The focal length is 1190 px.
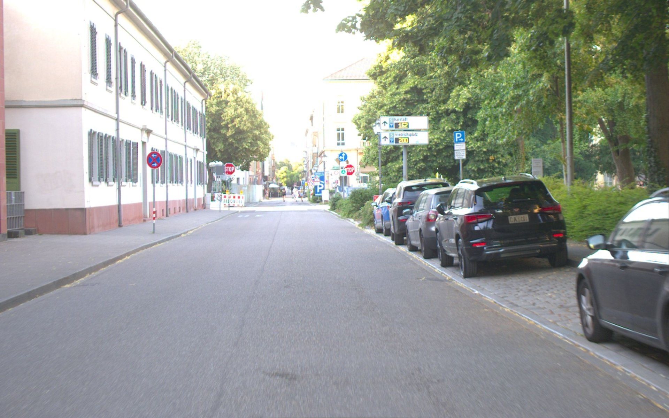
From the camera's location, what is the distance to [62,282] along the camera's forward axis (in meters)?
18.9

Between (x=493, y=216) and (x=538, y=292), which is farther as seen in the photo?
(x=493, y=216)

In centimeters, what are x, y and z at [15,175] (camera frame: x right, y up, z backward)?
(-852, 80, -3217)

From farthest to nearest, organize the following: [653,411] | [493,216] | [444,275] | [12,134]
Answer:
[12,134] > [444,275] > [493,216] > [653,411]

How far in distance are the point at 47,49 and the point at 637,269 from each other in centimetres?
2924

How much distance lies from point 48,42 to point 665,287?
98.7ft

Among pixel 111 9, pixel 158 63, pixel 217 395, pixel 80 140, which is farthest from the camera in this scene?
pixel 158 63

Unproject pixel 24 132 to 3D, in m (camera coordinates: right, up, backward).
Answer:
(-9.41, 2.20, -36.48)

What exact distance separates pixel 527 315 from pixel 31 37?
2570cm

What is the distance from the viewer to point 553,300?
51.3 ft

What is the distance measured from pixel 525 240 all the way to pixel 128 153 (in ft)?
85.9

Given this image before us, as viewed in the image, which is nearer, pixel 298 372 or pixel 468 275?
pixel 298 372

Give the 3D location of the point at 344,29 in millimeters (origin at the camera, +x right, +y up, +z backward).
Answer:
(180, 2583, -17685)

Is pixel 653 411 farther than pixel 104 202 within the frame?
No

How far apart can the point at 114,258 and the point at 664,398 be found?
57.4ft

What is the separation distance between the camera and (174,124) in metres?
59.1

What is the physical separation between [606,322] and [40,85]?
92.6ft

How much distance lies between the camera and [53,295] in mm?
18018

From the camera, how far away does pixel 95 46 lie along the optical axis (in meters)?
36.9

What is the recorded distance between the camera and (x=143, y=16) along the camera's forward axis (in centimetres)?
4720

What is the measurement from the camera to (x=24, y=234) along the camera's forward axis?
112 feet

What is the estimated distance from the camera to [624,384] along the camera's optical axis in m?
9.30

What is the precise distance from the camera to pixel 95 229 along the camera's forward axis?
36634mm
